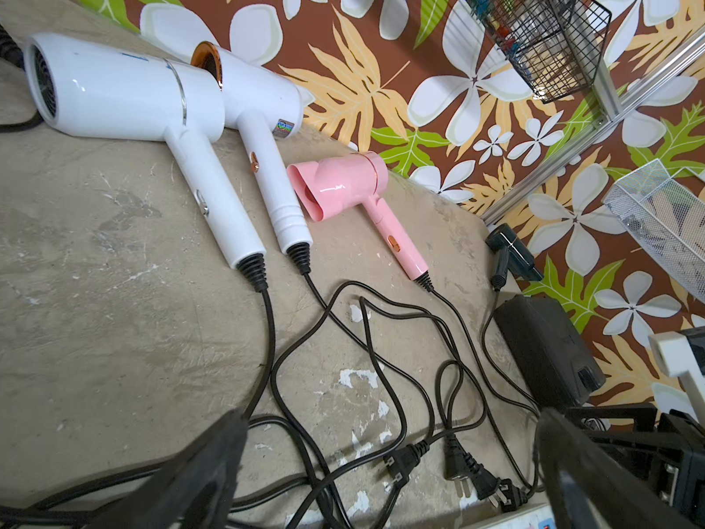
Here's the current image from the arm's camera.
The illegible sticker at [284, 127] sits 0.382 m from the gripper's fingertips.
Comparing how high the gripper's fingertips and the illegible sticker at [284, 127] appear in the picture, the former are lower.
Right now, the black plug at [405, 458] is 0.204 m from the gripper tips.
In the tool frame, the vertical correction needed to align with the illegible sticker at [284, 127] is 0.058 m up.
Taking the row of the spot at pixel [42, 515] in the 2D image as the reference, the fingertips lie above it.
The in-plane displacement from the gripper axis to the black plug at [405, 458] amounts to 0.009 m right and 0.179 m down.
